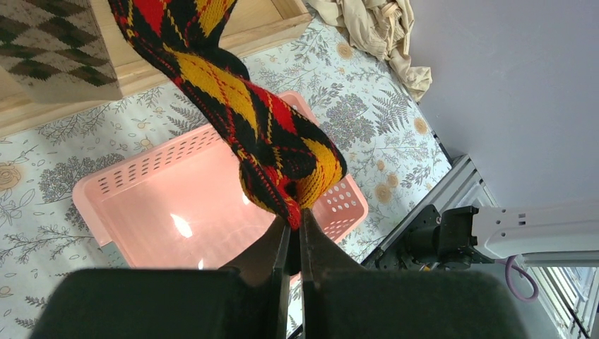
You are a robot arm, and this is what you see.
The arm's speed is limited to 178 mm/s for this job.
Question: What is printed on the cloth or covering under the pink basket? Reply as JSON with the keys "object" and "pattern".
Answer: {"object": "table covering", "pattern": "leaves and plants"}

Question: Tell me which of the spot at (x=533, y=304) and the spot at (x=49, y=263) is more distant from the lens.
Answer: the spot at (x=533, y=304)

Question: what is distance between the spot at (x=578, y=95) and the argyle sock at (x=233, y=106)
Answer in cm.
Answer: 70 centimetres

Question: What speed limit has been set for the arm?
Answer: The arm's speed limit is 178 mm/s.

Question: Length of the straight line joining the spot at (x=49, y=263) and the spot at (x=180, y=42)? Answer in cm.
Answer: 32 centimetres

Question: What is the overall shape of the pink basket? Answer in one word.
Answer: Rectangular

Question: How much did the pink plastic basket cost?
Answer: The photo can't show what the pink basket cost.

